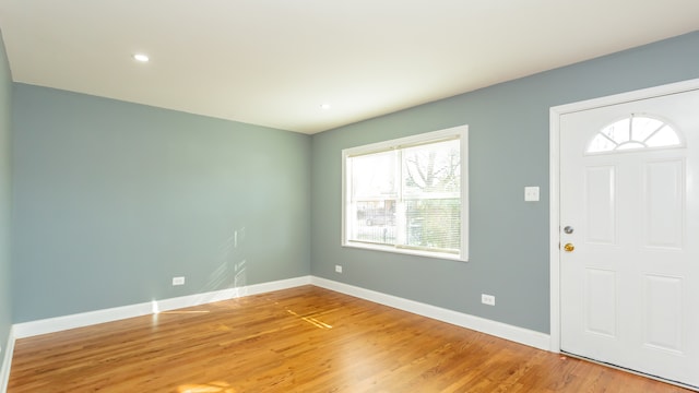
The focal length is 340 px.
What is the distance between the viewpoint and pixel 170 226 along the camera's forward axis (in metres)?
4.51

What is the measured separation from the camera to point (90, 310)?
12.8 ft

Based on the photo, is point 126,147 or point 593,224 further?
point 126,147

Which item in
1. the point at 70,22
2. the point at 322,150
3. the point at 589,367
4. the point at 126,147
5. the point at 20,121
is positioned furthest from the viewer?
the point at 322,150

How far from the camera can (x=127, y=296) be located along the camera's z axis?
163 inches

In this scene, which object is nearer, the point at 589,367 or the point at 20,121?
the point at 589,367

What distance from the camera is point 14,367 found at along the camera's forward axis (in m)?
2.85

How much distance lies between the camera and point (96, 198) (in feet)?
13.1

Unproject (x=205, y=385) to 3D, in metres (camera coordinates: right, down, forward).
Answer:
(-1.08, 1.42, 2.58)

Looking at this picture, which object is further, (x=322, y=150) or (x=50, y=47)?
(x=322, y=150)

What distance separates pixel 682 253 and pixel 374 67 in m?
2.83

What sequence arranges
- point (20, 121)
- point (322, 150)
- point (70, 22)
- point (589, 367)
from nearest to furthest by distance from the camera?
1. point (70, 22)
2. point (589, 367)
3. point (20, 121)
4. point (322, 150)

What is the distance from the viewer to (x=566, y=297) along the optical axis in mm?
3107

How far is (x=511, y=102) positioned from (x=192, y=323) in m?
4.24

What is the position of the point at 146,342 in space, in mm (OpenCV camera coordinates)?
(-2004, 1442, 3402)

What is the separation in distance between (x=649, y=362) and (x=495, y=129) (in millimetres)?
2358

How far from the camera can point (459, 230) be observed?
3949 mm

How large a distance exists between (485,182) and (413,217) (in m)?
1.09

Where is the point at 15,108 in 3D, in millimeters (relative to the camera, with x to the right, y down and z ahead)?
(-3432, -904, 3537)

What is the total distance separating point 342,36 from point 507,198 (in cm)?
227

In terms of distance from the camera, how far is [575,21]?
2.37 metres

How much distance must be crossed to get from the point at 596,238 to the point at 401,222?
220 cm

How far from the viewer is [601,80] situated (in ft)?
9.63
